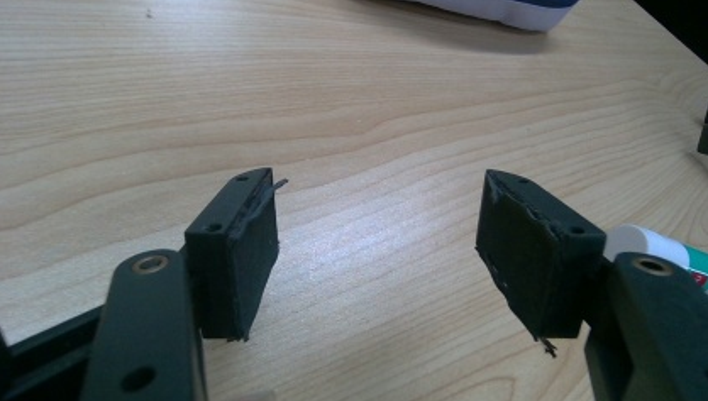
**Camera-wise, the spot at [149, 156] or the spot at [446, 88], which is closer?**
the spot at [149, 156]

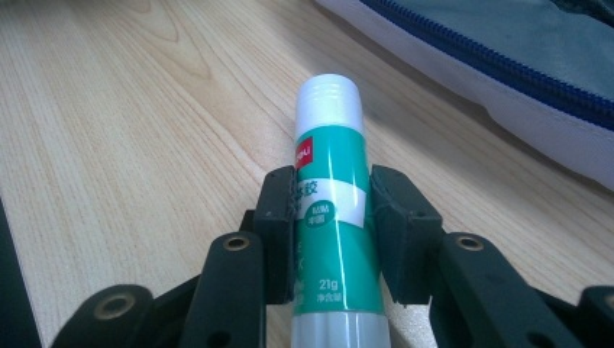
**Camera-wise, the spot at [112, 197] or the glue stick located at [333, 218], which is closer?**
the glue stick located at [333, 218]

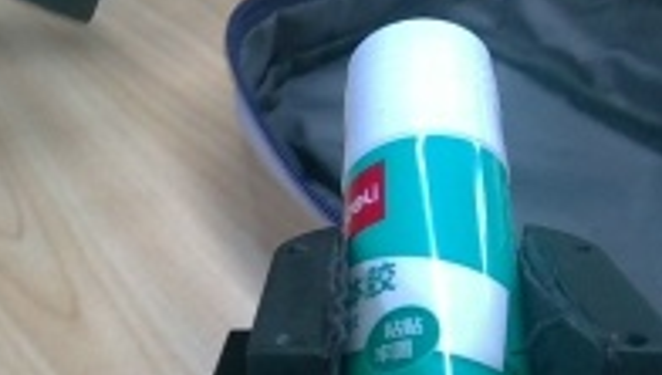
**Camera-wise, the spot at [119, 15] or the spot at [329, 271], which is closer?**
the spot at [329, 271]

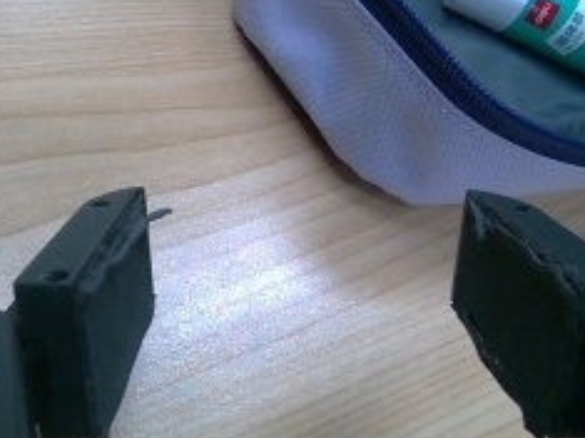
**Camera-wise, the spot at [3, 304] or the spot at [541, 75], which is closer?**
the spot at [3, 304]

